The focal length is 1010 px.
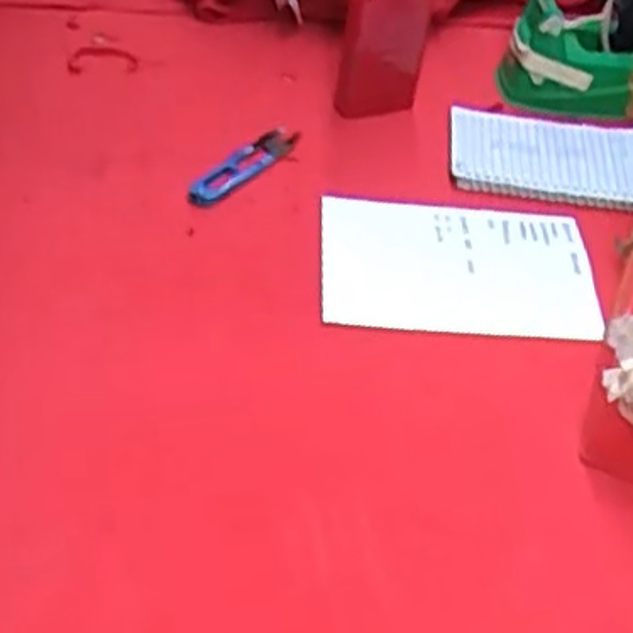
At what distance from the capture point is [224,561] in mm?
459

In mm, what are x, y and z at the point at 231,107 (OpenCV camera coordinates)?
(-60, -146, 702)

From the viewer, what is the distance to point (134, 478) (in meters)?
0.483

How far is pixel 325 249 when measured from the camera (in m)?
0.620

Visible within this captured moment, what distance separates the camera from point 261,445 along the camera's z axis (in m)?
0.507

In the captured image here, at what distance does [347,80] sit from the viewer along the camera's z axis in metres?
0.700

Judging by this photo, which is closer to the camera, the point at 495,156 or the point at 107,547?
the point at 107,547

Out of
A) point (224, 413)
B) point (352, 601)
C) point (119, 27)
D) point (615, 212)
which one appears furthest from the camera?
point (119, 27)

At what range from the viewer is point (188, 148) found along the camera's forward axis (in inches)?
25.74

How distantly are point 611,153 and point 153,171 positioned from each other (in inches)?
12.16

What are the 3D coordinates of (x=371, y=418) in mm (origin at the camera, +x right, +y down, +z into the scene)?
(29, 54, 535)

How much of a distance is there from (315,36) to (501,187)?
19.5cm

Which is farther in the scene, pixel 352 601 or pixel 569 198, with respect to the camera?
pixel 569 198

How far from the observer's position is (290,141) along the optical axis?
0.687 meters

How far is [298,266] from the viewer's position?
1.971 feet

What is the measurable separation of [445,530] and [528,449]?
0.071 m

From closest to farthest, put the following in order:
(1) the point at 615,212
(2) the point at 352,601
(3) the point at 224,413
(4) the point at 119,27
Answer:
1. (2) the point at 352,601
2. (3) the point at 224,413
3. (1) the point at 615,212
4. (4) the point at 119,27

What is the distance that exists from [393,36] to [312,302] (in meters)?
0.208

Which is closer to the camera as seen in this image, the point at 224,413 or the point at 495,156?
the point at 224,413

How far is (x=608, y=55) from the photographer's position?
28.71 inches

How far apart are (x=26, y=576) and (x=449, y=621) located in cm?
19.1

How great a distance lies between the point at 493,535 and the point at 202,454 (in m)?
0.145

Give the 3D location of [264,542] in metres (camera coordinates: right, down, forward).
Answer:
(-0.024, 0.105, 0.469)
